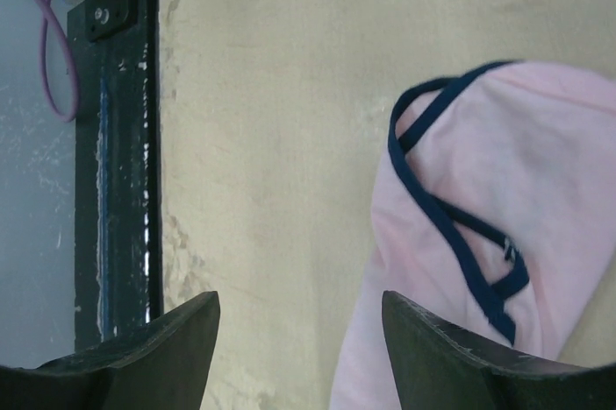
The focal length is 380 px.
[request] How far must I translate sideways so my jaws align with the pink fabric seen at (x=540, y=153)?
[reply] Right: 0.105 m.
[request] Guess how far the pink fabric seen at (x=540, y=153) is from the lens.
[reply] 0.163 m.
